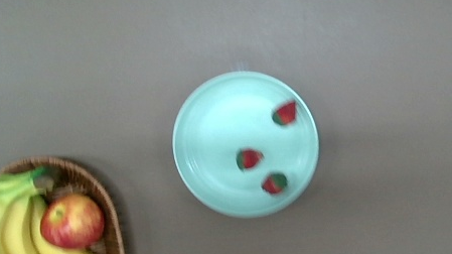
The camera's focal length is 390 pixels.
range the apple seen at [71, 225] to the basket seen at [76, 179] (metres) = 0.071
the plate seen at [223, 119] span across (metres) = 0.198
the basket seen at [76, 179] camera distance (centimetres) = 55.1
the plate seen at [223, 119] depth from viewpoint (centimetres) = 54.4
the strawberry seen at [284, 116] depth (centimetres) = 53.2
